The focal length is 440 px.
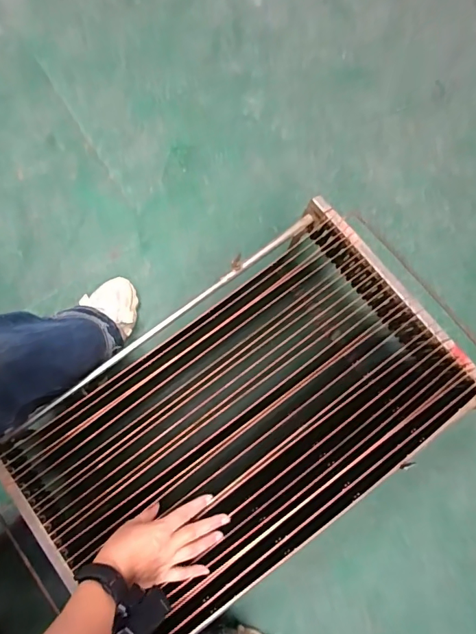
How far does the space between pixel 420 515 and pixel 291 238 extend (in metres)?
0.555

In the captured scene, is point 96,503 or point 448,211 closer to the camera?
point 96,503

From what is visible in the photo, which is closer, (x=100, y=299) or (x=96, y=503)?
(x=96, y=503)

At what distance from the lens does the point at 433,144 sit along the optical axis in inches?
42.98

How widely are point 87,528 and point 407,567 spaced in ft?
1.867

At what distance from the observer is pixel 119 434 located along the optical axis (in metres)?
0.589

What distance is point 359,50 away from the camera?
45.33 inches

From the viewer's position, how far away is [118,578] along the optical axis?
461 millimetres

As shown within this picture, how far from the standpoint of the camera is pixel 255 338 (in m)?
0.649

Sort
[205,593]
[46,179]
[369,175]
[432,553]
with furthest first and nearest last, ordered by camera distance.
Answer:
[369,175] → [46,179] → [432,553] → [205,593]

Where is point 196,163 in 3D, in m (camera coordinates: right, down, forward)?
(-0.108, -0.346, 1.019)

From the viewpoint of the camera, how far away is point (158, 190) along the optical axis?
38.85 inches

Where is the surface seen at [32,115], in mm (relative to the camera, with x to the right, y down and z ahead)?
(-493, -471, 1001)

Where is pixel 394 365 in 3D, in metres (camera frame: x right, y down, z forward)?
(0.216, 0.074, 0.677)

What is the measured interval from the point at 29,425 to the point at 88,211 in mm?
495

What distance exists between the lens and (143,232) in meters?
0.951

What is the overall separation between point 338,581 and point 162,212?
0.806 m

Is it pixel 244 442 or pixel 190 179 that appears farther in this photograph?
pixel 190 179

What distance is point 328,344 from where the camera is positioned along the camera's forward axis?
2.211ft

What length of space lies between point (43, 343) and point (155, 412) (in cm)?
18.1

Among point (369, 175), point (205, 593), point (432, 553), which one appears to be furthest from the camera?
point (369, 175)

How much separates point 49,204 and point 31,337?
0.490m

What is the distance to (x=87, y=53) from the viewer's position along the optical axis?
104.2 centimetres
